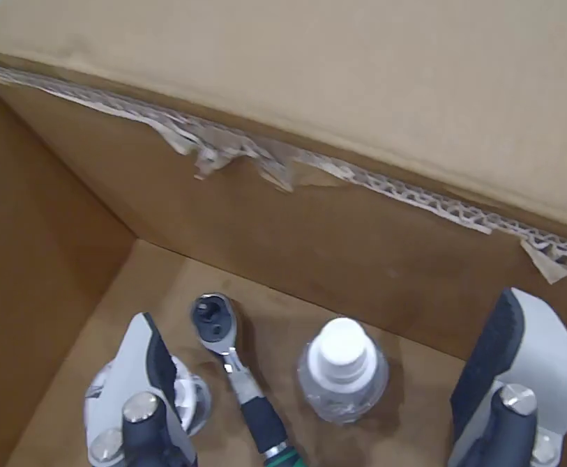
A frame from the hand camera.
Question: Find which of the spot at (234,292) and the spot at (268,56) lies farther from the camera.
Answer: the spot at (234,292)

Question: Estimate the distance between the camera and the spot at (533,89). I need it in millimeters.
Answer: approximately 99 mm

Question: What depth does the camera see the spot at (146,232) at? I need it in millimeters.
Answer: approximately 261 mm

Question: Give me the depth of the spot at (204,105). I need it in millimeters.
Answer: approximately 123 mm

Question: the spot at (95,106) further from lens than the spot at (478,425)
Answer: yes

Question: So how far is the spot at (234,292) from the spot at (268,56)? I need it in millimeters.
Answer: approximately 177 mm

